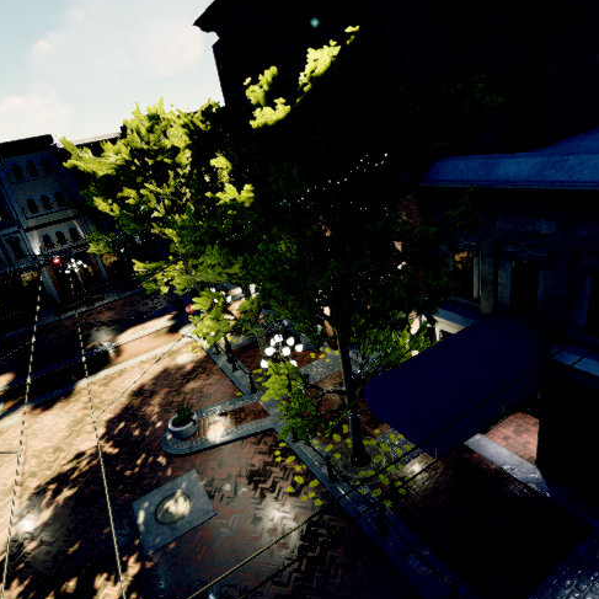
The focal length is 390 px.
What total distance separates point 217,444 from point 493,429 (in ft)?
28.5

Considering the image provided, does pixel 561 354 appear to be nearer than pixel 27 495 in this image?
Yes

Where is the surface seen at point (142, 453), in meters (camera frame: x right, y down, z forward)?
(-5.64, 5.45, 13.56)

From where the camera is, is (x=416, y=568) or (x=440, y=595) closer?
(x=440, y=595)

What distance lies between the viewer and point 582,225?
7.91m

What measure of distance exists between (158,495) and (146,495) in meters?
0.38

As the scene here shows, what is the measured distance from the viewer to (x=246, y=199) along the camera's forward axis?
6876 millimetres

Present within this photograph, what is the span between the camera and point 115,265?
32.5 m

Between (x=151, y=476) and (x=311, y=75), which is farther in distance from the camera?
(x=151, y=476)

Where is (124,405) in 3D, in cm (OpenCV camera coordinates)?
(-757, 455, 1637)

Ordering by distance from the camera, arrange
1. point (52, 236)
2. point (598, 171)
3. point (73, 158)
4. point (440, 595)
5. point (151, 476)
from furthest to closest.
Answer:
point (52, 236), point (73, 158), point (151, 476), point (440, 595), point (598, 171)

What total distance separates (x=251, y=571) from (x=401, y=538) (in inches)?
143

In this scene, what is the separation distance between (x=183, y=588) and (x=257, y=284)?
7543 mm

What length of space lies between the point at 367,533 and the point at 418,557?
1226mm

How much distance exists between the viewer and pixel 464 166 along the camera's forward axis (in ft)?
30.3

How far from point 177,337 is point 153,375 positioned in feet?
11.8

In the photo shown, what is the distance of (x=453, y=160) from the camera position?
9591mm

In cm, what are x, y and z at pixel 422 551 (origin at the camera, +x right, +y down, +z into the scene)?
(273, 571, 913)

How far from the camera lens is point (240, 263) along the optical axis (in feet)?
40.9

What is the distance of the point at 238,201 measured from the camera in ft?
22.5

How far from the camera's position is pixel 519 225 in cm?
891

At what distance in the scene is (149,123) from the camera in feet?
51.3

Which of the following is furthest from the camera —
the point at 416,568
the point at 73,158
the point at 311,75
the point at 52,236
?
the point at 52,236
